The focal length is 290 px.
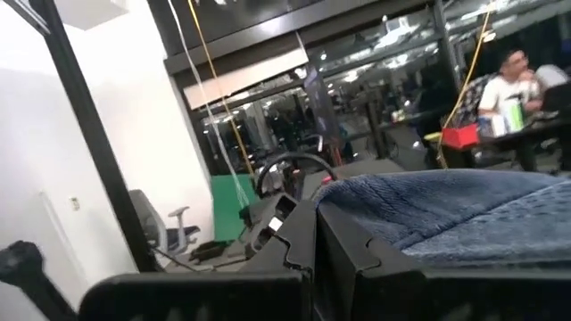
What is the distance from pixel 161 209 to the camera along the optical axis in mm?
3378

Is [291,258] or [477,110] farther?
[477,110]

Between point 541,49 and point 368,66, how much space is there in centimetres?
199.4

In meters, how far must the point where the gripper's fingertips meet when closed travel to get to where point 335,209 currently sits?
0.015

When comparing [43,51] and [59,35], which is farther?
[43,51]

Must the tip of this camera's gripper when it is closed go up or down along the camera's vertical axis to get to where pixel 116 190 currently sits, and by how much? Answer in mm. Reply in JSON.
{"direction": "down", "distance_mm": 49}

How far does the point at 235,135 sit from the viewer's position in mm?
3878

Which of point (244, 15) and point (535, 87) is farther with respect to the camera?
point (244, 15)

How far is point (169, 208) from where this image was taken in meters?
3.427

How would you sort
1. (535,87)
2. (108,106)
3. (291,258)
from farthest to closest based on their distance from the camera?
(108,106)
(535,87)
(291,258)

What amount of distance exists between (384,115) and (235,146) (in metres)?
1.995

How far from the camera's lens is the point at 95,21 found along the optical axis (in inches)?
133.41

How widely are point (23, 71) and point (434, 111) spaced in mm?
4350

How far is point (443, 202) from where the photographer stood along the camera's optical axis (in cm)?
14.0

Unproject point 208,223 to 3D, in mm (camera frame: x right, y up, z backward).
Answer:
(-1052, -796, -3658)

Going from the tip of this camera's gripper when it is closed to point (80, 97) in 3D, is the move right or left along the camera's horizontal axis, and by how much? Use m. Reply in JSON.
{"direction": "left", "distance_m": 0.471}

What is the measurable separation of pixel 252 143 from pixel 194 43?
1460 millimetres

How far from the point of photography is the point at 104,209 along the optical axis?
10.023 feet

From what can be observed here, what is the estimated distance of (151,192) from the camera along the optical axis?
336.8cm

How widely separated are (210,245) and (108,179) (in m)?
3.186

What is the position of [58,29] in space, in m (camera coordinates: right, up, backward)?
(-0.494, 0.277, -0.605)

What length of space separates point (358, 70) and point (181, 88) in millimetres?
2295

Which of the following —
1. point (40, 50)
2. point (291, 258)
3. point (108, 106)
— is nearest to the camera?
point (291, 258)

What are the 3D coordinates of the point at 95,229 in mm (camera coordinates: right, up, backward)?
(-1994, -704, -2917)

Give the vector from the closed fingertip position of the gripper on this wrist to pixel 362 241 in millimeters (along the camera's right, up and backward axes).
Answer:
(7, -1, 38)

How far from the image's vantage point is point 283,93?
3740mm

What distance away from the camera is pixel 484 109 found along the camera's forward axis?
2636 millimetres
